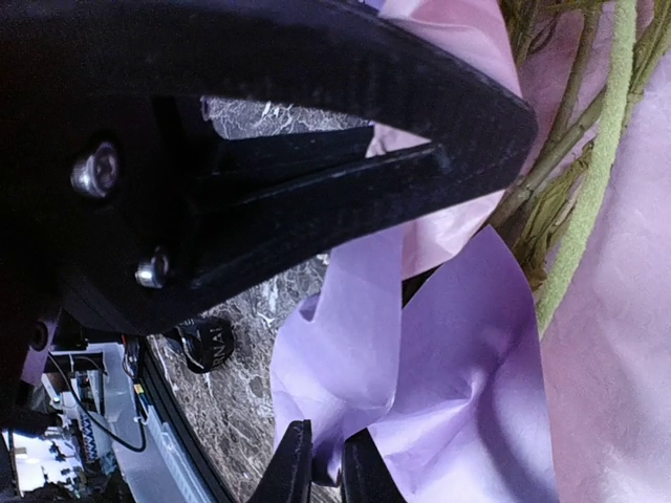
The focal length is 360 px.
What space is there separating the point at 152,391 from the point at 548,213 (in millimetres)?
471

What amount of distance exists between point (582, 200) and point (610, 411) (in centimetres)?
7.2

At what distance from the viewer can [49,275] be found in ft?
0.14

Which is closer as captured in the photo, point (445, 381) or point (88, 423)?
point (445, 381)

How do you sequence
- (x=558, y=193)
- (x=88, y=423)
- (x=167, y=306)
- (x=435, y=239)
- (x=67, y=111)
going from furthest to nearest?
(x=88, y=423) > (x=558, y=193) > (x=435, y=239) > (x=167, y=306) > (x=67, y=111)

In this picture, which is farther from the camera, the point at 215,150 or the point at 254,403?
the point at 254,403

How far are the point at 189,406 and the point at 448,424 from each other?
284mm

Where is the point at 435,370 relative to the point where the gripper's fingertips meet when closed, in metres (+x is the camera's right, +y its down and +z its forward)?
(0.039, -0.009, 0.028)

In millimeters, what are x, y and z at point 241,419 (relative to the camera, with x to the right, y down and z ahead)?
(-64, 126, 246)

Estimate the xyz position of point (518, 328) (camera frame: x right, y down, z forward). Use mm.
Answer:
(63, 25, 104)

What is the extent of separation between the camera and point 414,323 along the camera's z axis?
122 millimetres

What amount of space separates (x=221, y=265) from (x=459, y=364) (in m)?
0.10

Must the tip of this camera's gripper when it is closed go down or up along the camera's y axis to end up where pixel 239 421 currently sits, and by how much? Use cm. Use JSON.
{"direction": "down", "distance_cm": 7.8}

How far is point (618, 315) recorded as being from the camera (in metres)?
0.09

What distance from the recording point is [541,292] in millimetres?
104

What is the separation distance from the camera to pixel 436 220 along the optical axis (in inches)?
2.93

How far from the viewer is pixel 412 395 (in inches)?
4.94

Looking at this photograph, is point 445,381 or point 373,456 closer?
point 373,456

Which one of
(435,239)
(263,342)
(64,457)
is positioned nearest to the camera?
(435,239)

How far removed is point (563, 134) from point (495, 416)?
0.10 m

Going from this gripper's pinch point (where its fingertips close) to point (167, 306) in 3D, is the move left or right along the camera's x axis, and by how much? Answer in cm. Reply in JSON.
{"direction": "left", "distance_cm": 2.8}

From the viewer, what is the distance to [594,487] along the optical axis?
84 mm

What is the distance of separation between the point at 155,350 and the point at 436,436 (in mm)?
372

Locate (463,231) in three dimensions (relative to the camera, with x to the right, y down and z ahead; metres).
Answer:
(0.031, -0.005, 0.076)

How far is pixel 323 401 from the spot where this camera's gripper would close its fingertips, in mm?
10

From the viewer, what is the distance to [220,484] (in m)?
0.28

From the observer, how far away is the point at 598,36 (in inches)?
3.47
